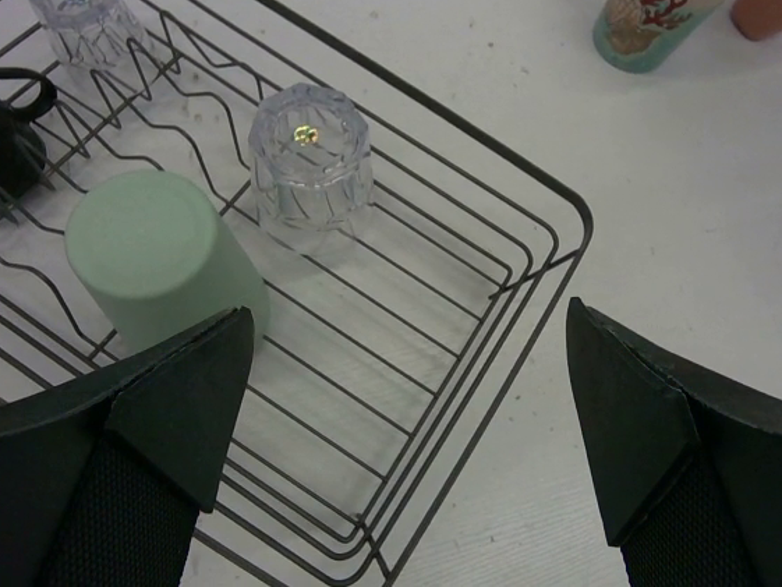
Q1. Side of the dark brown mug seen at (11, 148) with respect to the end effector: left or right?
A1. For the dark brown mug seen at (11, 148), it's left.

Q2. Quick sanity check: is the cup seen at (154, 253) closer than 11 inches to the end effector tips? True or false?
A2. True.

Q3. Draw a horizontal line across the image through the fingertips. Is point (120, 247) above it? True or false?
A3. True.

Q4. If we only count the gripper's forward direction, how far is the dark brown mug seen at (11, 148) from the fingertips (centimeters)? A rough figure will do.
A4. About 19 centimeters along the axis.

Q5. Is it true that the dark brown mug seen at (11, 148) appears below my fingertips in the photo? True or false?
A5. False.

